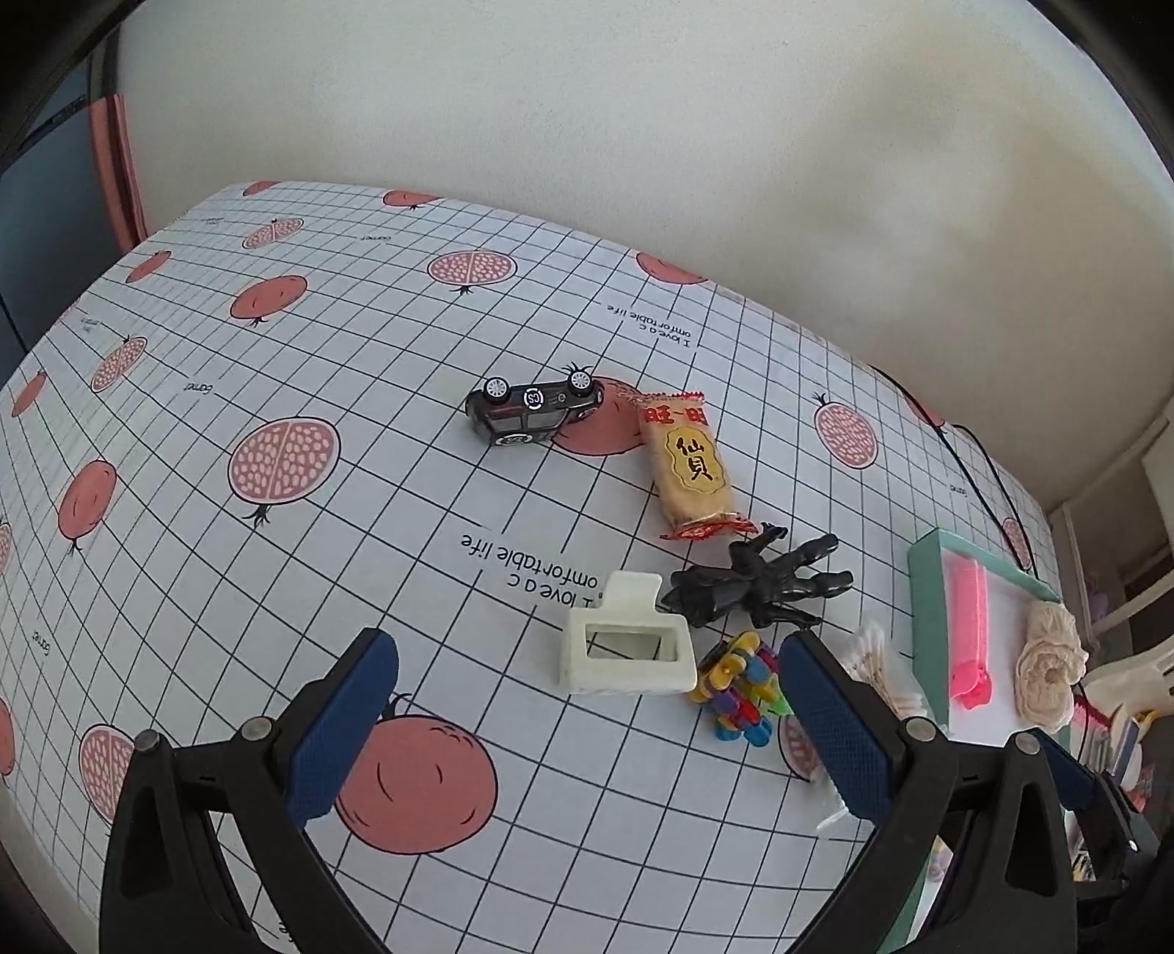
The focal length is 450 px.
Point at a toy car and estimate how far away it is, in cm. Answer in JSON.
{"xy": [523, 412], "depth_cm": 22.0}
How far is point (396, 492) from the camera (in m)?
0.215
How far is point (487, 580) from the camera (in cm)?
20.2
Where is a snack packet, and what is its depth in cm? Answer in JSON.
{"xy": [690, 475], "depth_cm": 21.9}
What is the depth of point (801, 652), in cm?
9.5
